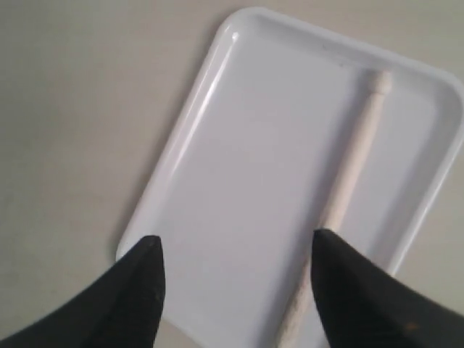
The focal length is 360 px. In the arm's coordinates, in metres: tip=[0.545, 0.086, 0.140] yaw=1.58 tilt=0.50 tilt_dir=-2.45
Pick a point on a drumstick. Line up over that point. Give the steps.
Drumstick: at (355, 156)
Where the gripper would land: (297, 212)
Error right in the image ≈ 0.041 m
Error up in the image ≈ 0.043 m
Image right, in the arm's axes = (cos(yaw), sin(yaw)) = (cos(1.58), sin(1.58)) = (-0.009, 1.000)
Image up, in the arm's axes = (-sin(yaw), cos(yaw)) = (-1.000, -0.009)
Move = error right × image right + error up × image up = 0.041 × (-0.009, 1.000) + 0.043 × (-1.000, -0.009) = (-0.043, 0.041) m
New position = tip + move = (0.545, 0.086) + (-0.043, 0.041) = (0.502, 0.127) m
Distance to move = √((-0.043)² + 0.041²) = 0.059 m
Lined up to begin with (within 0.02 m)? 0.059 ≥ 0.02, so no
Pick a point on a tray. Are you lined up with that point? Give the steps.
Tray: at (233, 201)
Where the gripper would land: (297, 212)
Error right in the image ≈ -0.052 m
Error up in the image ≈ 0.005 m
Image right, in the arm's axes = (cos(yaw), sin(yaw)) = (cos(1.58), sin(1.58)) = (-0.009, 1.000)
Image up, in the arm's axes = (-sin(yaw), cos(yaw)) = (-1.000, -0.009)
Move = error right × image right + error up × image up = -0.052 × (-0.009, 1.000) + 0.005 × (-1.000, -0.009) = (-0.005, -0.052) m
New position = tip + move = (0.545, 0.086) + (-0.005, -0.052) = (0.540, 0.034) m
Distance to move = √((-0.005)² + (-0.052)²) = 0.052 m
Lined up (within 0.02 m)? 0.052 ≥ 0.02, so no
